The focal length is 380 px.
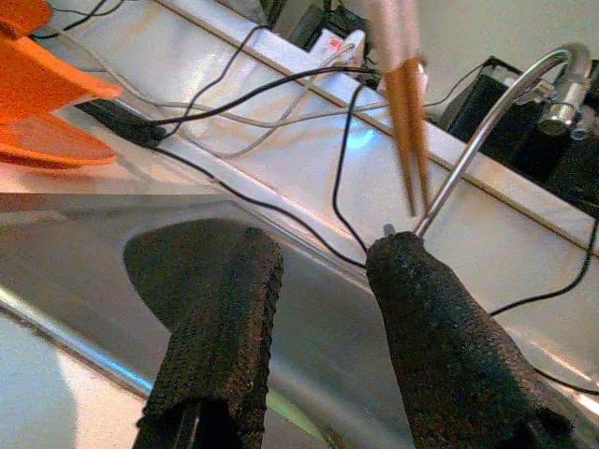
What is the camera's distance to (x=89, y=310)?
12.9cm

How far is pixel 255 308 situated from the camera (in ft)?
0.228

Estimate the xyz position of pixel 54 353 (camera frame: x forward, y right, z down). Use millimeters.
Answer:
(105, -70, 37)

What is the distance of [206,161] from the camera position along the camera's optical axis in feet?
1.884

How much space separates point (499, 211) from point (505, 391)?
574mm

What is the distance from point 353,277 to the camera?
1.625ft

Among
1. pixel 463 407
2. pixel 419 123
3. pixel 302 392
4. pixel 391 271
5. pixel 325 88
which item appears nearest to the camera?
pixel 463 407

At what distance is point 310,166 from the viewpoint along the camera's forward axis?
1.890 feet

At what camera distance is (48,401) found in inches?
3.58

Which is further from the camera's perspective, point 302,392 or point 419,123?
point 302,392

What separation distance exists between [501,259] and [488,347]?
57.6 centimetres

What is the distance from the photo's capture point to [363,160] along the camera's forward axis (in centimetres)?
56.7

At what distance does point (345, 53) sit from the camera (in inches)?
21.40

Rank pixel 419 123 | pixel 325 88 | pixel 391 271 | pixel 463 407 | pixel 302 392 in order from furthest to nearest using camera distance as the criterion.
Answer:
pixel 325 88 → pixel 302 392 → pixel 419 123 → pixel 391 271 → pixel 463 407

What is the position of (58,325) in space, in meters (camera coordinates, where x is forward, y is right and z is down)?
(0.113, -0.074, 0.032)

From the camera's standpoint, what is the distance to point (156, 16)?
1.886 feet

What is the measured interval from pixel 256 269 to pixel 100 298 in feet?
0.295

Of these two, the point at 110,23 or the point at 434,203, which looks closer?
the point at 434,203

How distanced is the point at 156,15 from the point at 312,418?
2.057 ft

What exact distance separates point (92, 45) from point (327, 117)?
0.392 meters

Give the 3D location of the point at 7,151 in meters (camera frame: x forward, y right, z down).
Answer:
(0.203, -0.160, -0.039)

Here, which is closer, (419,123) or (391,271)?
(391,271)

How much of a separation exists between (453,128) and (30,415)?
2.176ft
